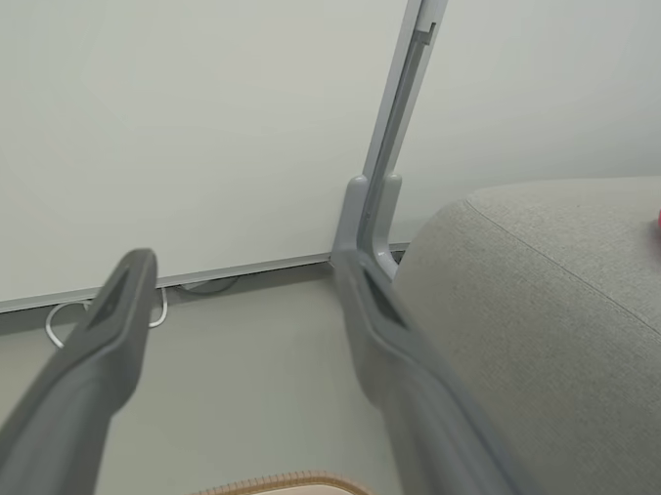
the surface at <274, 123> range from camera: 716 mm.
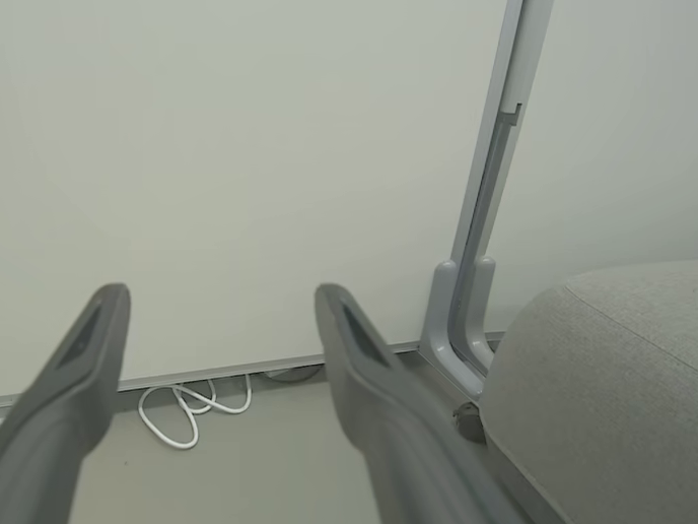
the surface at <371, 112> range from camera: 732 mm.
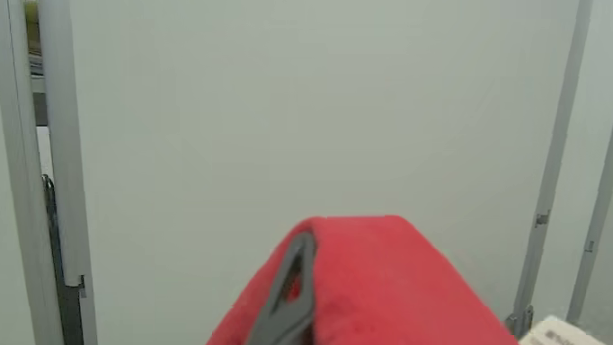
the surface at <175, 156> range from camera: 619 mm.
